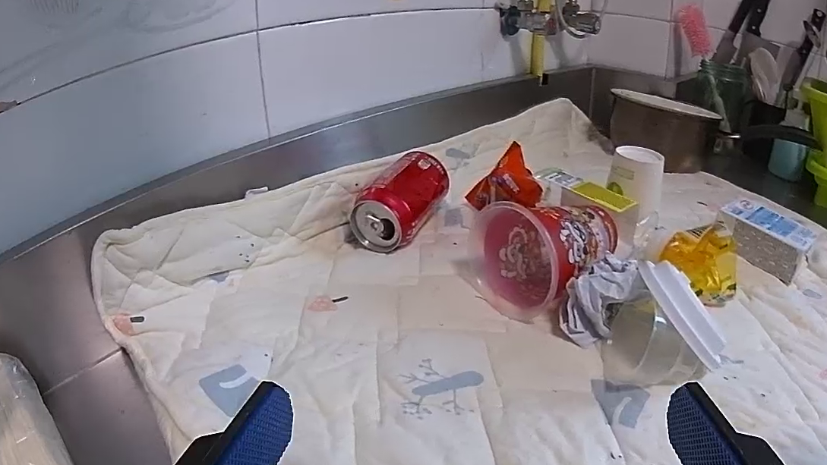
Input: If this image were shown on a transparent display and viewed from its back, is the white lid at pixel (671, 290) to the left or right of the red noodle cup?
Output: Left
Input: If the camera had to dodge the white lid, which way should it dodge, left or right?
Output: Left
